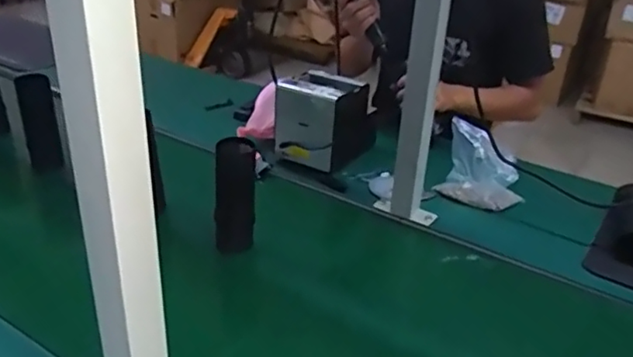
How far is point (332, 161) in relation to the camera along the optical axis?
1068 millimetres

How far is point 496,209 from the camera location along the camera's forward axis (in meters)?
1.002

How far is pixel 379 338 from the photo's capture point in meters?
0.867

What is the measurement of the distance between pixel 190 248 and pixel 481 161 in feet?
1.713

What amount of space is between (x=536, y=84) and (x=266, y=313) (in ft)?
2.802

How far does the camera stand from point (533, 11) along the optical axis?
130.7 centimetres

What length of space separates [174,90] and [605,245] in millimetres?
948

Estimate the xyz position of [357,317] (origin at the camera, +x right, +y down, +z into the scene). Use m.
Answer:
(0.062, 0.212, 0.900)

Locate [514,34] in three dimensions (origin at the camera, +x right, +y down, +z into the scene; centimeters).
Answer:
(45.0, -32.7, 133.2)

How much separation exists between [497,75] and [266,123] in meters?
0.574

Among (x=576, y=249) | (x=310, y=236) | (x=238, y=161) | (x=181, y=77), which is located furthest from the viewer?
(x=181, y=77)

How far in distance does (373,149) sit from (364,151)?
28mm

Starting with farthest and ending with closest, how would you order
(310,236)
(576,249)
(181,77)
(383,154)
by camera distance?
(181,77) > (383,154) > (310,236) > (576,249)

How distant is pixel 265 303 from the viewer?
860 millimetres

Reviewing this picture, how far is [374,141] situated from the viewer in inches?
47.74

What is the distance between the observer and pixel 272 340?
0.835 m

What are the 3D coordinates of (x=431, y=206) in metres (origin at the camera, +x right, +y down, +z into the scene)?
(0.195, 0.047, 0.991)

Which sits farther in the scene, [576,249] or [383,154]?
[383,154]

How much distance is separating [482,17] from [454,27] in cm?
6.5

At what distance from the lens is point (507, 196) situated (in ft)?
3.341

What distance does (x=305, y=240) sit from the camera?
1041mm

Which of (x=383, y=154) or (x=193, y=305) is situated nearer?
(x=193, y=305)

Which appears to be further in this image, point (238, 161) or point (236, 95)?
point (236, 95)
